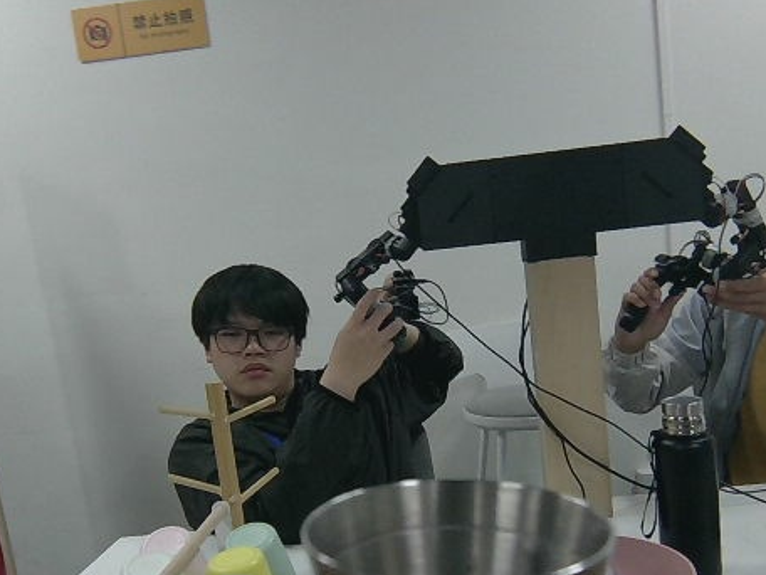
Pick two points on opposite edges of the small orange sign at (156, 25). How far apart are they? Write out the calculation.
Real span ≈ 41.5 cm
Endpoints: (76, 36), (206, 19)
Span in pixels = √((206 − 76)² + (36 − 19)²) = 131 px
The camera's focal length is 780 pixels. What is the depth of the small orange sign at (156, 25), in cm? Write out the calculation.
Distance = focal length × real span / span in pixels = 780 × 41.5 / 131 = 247.1 cm
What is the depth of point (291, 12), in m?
2.400
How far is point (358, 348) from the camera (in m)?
1.189
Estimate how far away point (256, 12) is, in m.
2.405
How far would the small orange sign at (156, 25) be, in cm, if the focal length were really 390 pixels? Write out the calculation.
Distance = focal length × real span / span in pixels = 390 × 41.5 / 131 = 123.5 cm
